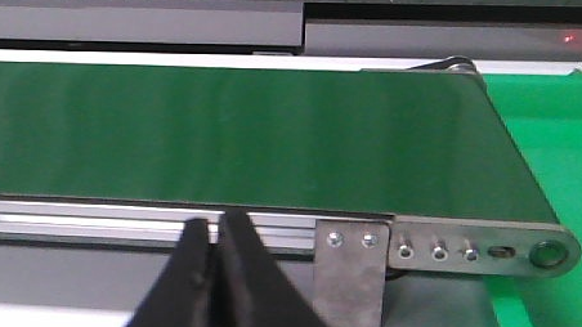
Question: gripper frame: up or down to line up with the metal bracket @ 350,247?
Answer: down

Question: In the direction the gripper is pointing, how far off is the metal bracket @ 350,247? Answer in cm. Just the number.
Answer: 14.5

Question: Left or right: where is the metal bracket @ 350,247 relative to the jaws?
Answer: right

